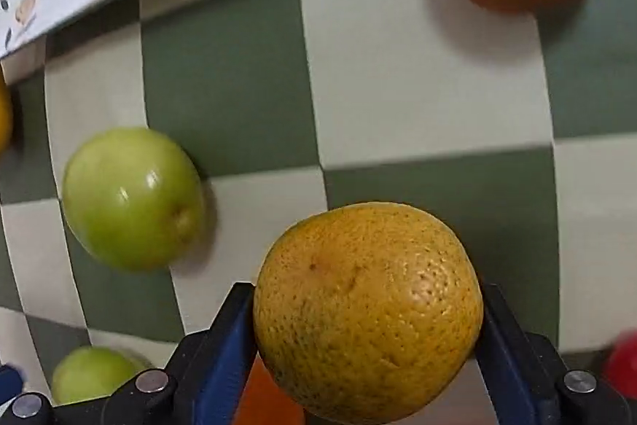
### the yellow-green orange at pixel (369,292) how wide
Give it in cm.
5.2cm

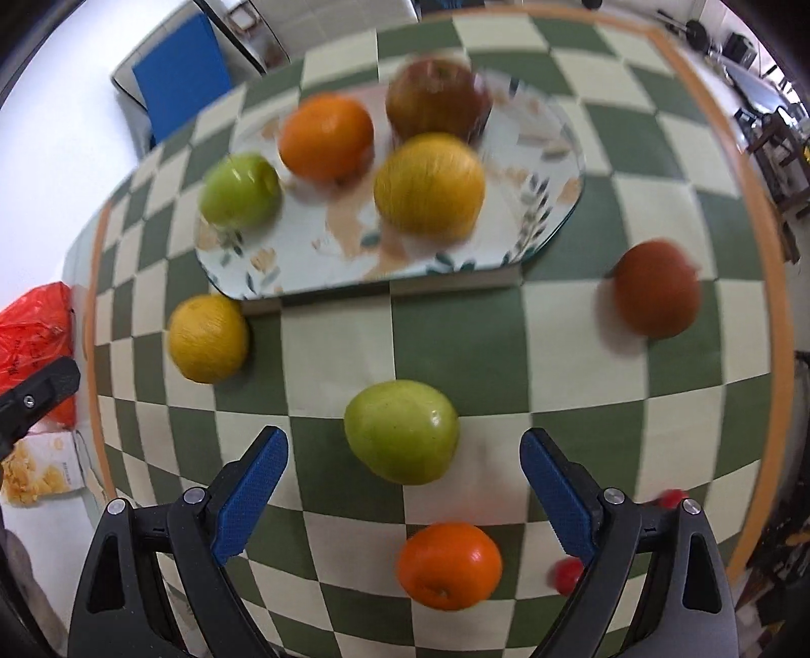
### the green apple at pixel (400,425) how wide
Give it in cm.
5.9cm

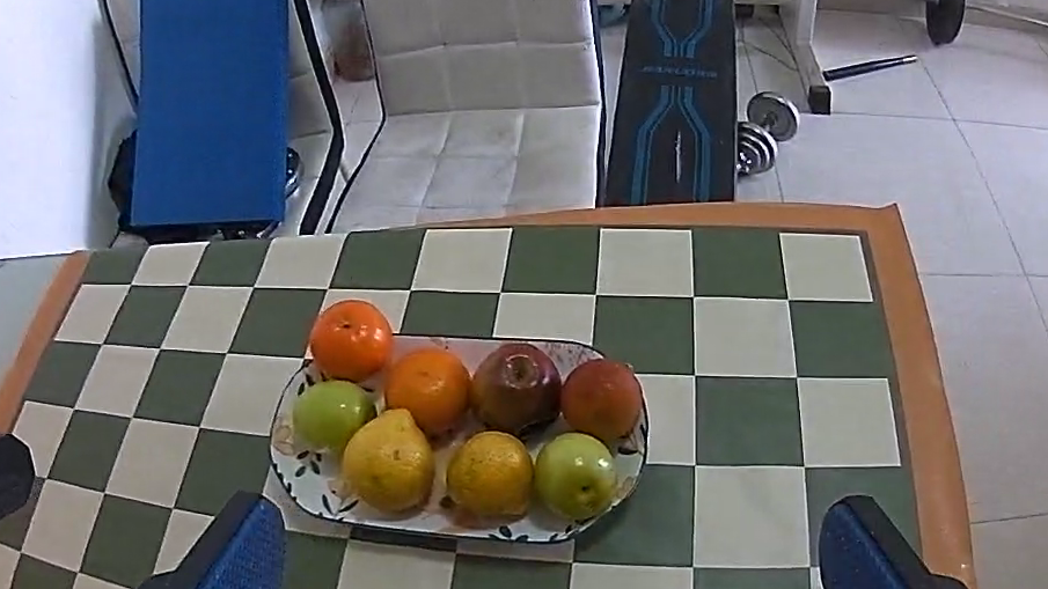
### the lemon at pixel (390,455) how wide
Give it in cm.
6.1cm

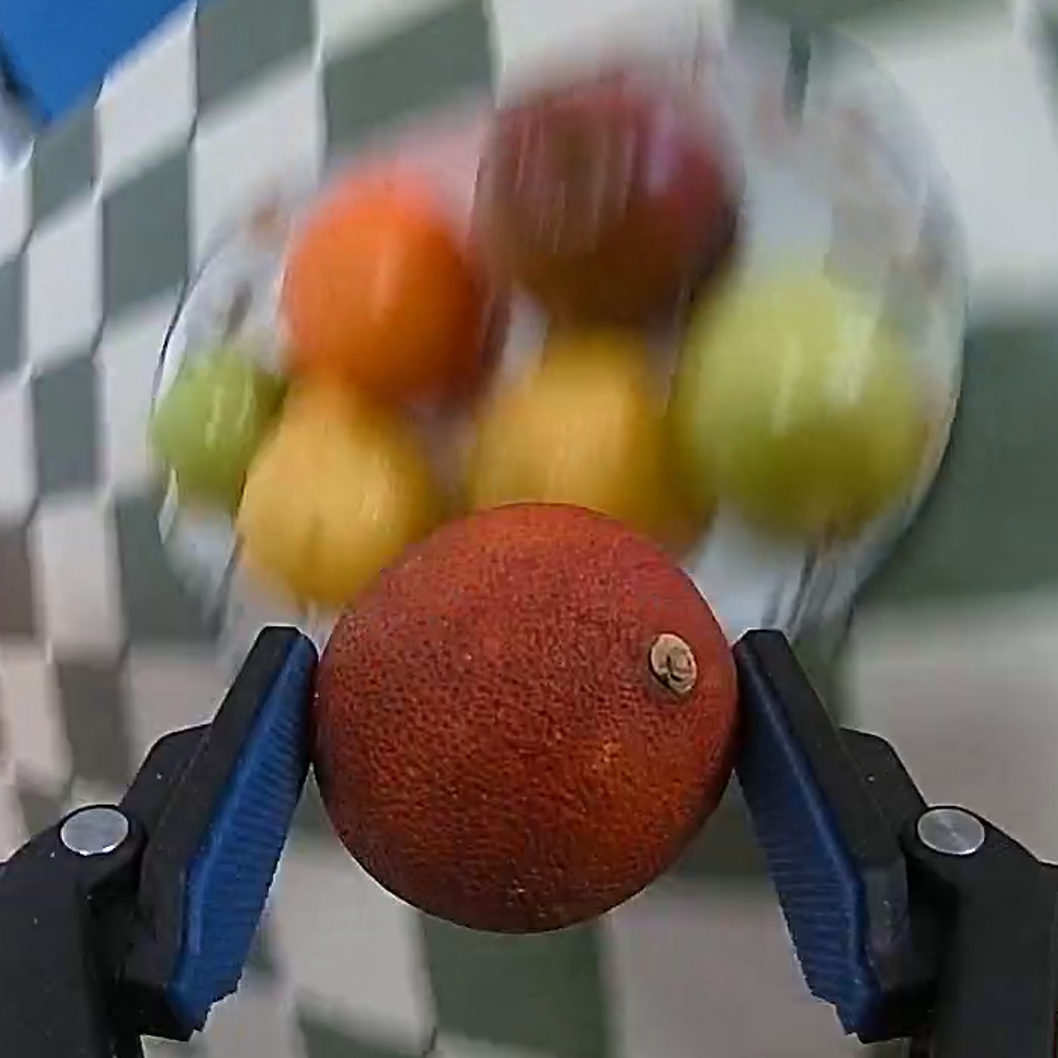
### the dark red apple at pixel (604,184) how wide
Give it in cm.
5.8cm

